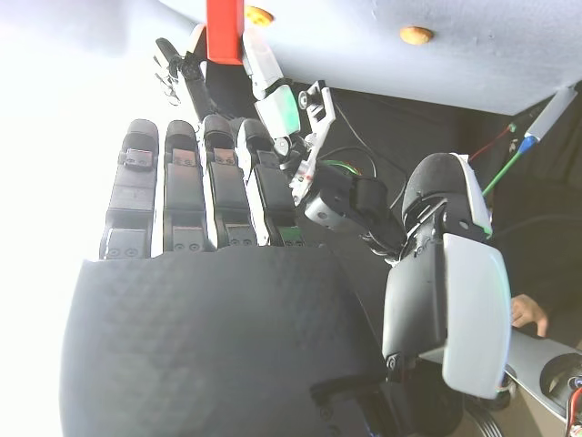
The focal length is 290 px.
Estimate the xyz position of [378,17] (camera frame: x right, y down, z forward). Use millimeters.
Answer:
(127, -320, 413)

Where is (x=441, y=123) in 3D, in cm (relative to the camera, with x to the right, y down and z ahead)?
(47.8, -35.7, 91.3)

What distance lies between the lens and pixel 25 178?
0.378 meters

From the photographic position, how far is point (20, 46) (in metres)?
0.344

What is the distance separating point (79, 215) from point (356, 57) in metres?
0.598

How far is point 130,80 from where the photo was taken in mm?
501

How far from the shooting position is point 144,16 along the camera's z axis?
19.69 inches

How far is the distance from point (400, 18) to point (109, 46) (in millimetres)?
461

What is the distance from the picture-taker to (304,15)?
1.523 feet

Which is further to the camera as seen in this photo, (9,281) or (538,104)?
(538,104)

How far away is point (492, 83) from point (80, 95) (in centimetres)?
72.4

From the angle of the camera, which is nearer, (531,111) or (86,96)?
(86,96)

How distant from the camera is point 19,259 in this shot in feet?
1.265

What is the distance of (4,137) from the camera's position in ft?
1.141

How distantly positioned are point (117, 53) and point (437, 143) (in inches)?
34.79

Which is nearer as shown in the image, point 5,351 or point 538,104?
point 5,351

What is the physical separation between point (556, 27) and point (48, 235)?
741 millimetres

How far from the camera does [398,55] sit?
0.526 m

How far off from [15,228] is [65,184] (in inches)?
3.62

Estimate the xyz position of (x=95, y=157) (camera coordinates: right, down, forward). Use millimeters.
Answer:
(-325, -126, 463)

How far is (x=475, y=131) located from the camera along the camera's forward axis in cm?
90.8
